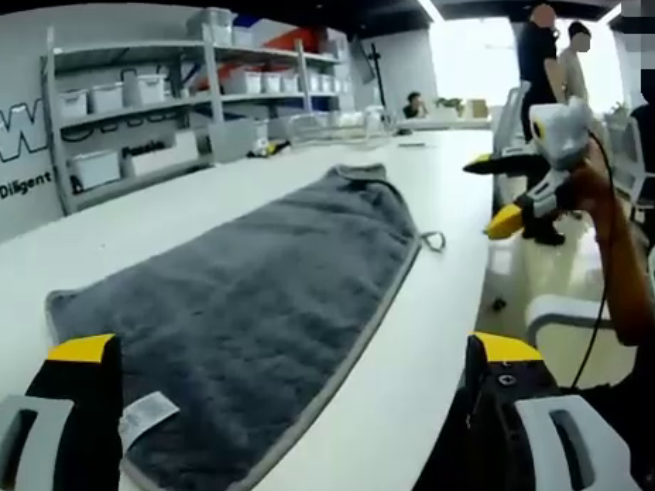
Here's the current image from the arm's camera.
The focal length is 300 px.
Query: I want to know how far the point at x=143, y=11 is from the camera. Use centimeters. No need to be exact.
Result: It's about 195 cm away.
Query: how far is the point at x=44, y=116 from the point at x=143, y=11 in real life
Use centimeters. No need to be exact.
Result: roughly 155 cm
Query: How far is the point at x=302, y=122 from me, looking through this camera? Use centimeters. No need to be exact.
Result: Roughly 136 cm.
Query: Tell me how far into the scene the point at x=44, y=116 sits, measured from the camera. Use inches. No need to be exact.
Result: 57 in, roughly.
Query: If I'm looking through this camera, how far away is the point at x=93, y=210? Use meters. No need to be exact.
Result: 0.81 m from the camera.
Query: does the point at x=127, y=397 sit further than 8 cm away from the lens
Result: yes
